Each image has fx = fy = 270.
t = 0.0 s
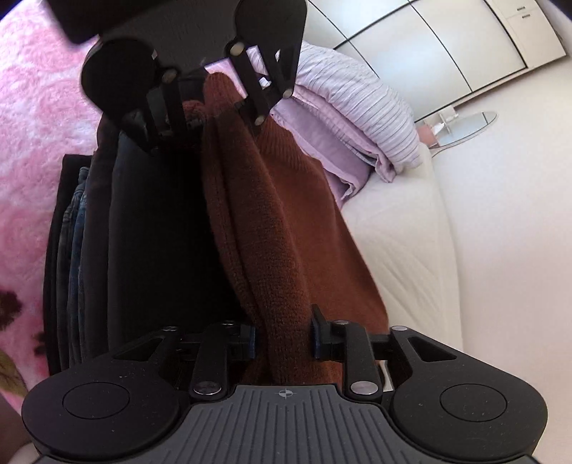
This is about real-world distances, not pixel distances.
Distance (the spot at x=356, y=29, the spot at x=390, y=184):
164.5 centimetres
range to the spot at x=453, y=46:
127.6 centimetres
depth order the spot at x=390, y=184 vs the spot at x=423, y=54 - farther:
the spot at x=423, y=54
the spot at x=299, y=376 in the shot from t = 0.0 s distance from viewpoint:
10.4 centimetres
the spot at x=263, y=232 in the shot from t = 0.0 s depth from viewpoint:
11.8 centimetres
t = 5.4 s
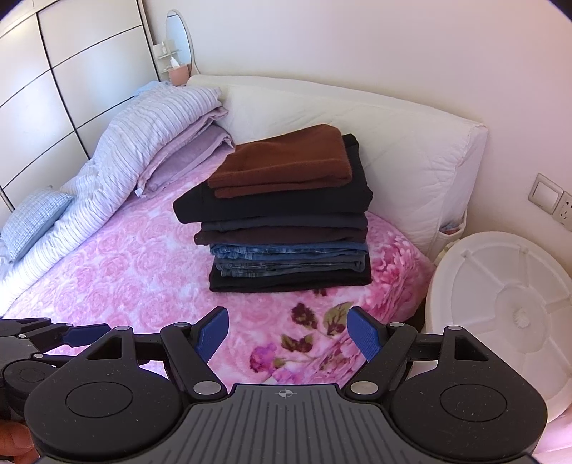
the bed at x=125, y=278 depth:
71.1 centimetres
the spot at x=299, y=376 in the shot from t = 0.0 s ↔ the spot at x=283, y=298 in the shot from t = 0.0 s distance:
3.4 centimetres
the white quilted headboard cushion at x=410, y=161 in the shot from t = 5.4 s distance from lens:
56.9 centimetres
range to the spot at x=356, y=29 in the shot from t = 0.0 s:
150.3 centimetres
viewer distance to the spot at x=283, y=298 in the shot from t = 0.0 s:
11.0 centimetres
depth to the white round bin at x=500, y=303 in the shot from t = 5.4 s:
45.8 centimetres
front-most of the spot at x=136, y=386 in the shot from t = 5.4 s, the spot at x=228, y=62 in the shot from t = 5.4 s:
the spot at x=136, y=386 in the shot from t = 5.4 s
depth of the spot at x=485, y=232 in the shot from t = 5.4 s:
58.2 centimetres
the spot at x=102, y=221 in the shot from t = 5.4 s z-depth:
86.7 centimetres
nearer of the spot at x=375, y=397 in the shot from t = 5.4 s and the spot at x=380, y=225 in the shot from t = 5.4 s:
the spot at x=375, y=397 in the shot from t = 5.4 s
